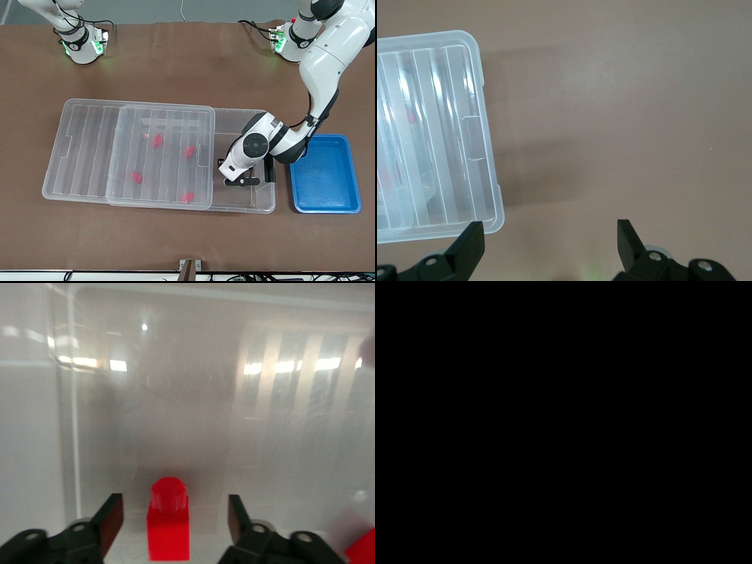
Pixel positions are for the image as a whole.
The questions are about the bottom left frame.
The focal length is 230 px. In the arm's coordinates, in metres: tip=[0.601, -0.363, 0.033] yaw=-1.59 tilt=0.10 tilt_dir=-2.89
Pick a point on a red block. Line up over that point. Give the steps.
Red block: pixel (169, 529)
Going straight down, the gripper lands at: (174, 511)
Offset right in the image ≈ -0.004 m
Offset up in the image ≈ -0.009 m
Image right, in the arm's axes = (cos(yaw), sin(yaw)) = (cos(-1.59), sin(-1.59)) = (-0.019, -1.000)
Image up, in the arm's axes = (-sin(yaw), cos(yaw)) = (1.000, -0.019)
Move = offset right · image right + offset up · image up = -0.004 · (-0.019, -1.000) + (-0.009) · (1.000, -0.019) = (-0.009, 0.004) m
Target = tip + move = (0.601, -0.363) + (-0.009, 0.004) = (0.592, -0.359) m
Length of the move = √((-0.009)² + 0.004²) = 0.010 m
Lined up already (within 0.02 m)? 0.010 < 0.02, so yes
